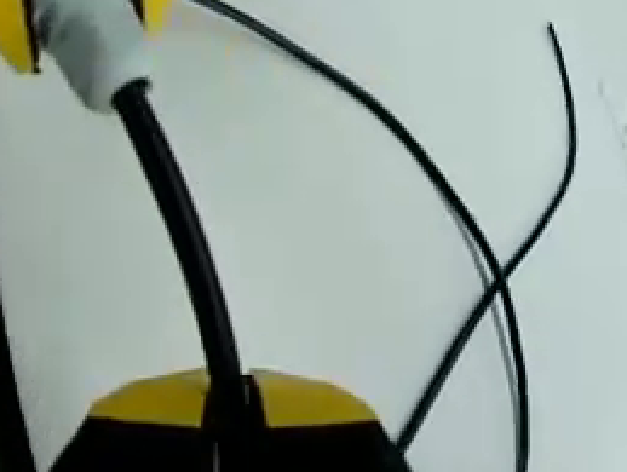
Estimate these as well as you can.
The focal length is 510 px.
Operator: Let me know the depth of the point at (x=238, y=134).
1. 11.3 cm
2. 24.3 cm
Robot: 2
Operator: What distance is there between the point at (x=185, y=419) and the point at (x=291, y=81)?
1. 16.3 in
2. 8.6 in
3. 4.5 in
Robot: 2
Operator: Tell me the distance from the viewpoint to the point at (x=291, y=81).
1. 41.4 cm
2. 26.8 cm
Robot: 2
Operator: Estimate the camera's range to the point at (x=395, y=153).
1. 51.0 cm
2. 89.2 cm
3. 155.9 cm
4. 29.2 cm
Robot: 4
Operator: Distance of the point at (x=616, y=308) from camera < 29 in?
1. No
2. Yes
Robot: 2
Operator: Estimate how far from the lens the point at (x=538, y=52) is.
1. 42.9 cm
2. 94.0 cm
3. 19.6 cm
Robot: 1
